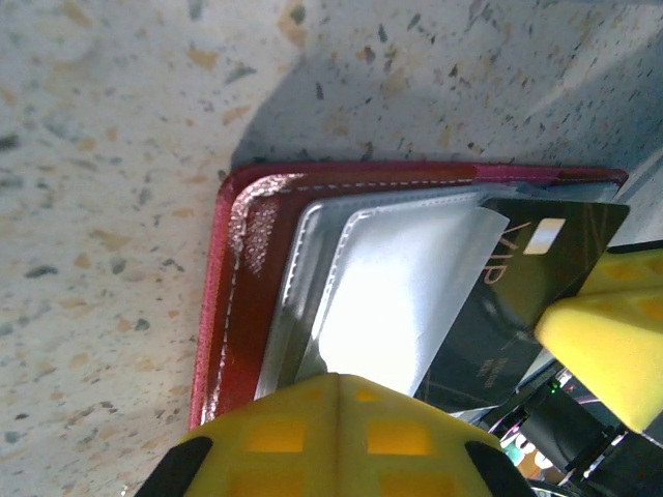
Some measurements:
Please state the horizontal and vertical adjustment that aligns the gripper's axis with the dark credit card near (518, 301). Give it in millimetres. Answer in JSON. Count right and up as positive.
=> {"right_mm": 56, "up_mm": 2}
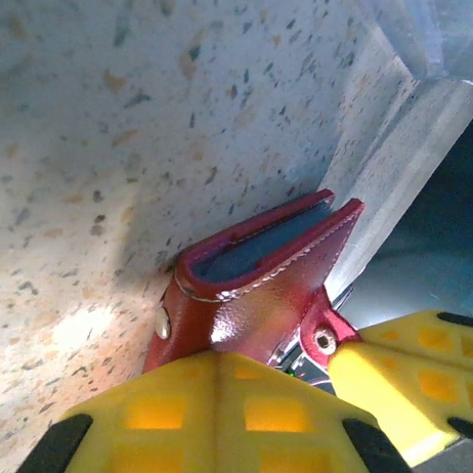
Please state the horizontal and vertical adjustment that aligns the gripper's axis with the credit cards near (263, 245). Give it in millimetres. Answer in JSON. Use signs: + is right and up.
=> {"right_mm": 11, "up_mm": 26}
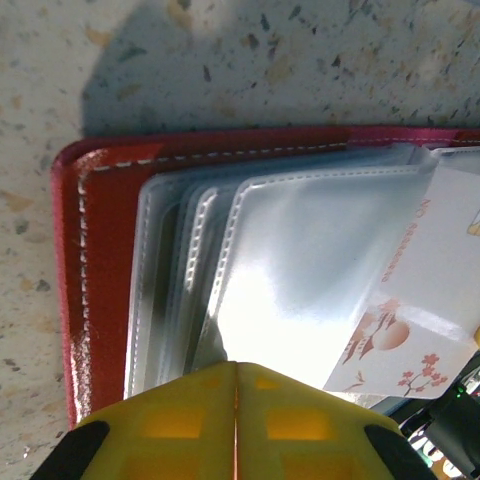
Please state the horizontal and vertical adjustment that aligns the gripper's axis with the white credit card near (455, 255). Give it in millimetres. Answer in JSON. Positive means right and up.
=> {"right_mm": 61, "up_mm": 20}
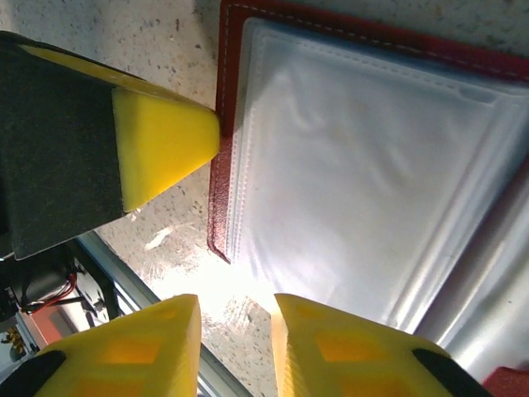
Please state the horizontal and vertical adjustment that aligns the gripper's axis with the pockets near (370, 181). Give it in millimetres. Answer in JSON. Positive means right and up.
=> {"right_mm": 32, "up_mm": 32}
